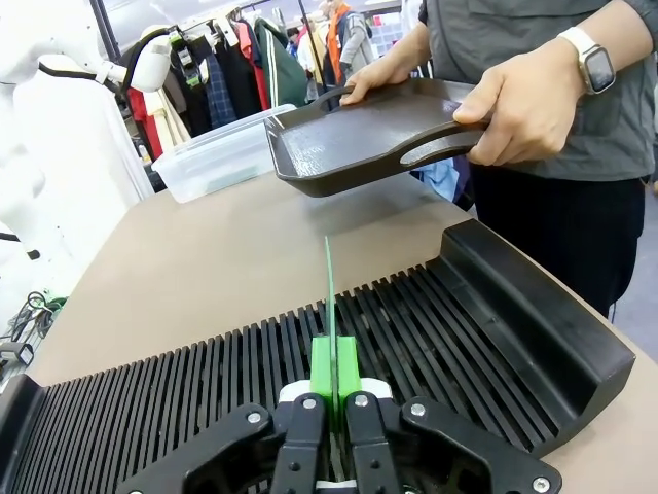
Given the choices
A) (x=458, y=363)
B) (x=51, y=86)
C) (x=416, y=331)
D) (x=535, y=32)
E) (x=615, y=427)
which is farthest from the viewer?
(x=51, y=86)

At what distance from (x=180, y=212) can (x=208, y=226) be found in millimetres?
161

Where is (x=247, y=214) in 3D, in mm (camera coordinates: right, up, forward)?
(-130, 64, 571)

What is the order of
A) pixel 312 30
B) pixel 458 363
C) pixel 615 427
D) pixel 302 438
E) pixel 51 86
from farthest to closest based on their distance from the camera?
pixel 312 30 > pixel 51 86 > pixel 458 363 > pixel 615 427 > pixel 302 438

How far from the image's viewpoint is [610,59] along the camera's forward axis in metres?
0.23

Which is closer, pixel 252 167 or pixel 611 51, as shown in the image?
pixel 611 51

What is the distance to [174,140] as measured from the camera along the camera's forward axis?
1817 millimetres

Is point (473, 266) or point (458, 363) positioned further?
point (473, 266)

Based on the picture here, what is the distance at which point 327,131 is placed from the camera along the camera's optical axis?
522 mm

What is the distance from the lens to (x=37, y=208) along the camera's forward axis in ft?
2.39

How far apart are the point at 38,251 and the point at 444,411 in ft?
3.28

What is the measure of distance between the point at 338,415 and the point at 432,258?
9.12 inches

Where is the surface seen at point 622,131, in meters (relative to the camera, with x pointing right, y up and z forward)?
(0.310, 0.131, 0.288)

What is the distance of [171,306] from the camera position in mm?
391

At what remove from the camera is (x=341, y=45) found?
305.0 centimetres

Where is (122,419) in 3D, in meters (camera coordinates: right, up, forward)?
(-0.154, -0.122, 0.228)

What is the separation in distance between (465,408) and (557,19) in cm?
38.8

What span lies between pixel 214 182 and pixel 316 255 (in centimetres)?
42.9

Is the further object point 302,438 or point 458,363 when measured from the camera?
point 458,363

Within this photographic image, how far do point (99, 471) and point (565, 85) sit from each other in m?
0.47

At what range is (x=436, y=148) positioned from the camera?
32.2 centimetres

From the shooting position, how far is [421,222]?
392 millimetres

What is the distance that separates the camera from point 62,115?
147.1cm
